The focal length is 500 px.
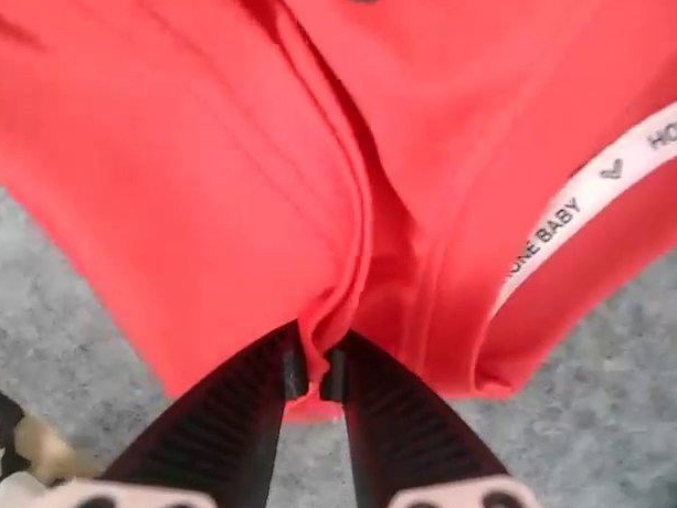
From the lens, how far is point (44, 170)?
0.114 meters

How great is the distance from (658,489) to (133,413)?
0.168m

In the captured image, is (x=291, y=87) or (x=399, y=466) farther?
(x=291, y=87)

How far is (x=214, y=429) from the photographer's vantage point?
9.2 centimetres

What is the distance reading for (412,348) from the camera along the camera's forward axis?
0.425 ft

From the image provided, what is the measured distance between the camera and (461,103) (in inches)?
4.07

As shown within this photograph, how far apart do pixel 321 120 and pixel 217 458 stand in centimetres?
7.0

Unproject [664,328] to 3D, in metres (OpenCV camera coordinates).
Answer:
(0.087, 0.020, 0.132)

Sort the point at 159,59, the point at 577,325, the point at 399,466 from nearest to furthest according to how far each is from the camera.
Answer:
the point at 399,466, the point at 159,59, the point at 577,325

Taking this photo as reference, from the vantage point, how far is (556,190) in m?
0.110

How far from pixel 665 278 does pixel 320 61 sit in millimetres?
101

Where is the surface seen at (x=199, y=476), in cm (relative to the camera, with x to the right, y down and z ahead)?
(-2.2, 3.6, 8.1)

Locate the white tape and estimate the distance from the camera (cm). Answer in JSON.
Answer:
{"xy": [584, 207], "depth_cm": 11.1}

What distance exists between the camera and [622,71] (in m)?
0.100

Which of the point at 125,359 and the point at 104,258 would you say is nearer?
the point at 104,258

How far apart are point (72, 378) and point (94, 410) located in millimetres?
12

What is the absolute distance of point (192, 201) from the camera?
0.388ft

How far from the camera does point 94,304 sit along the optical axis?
13.7 cm
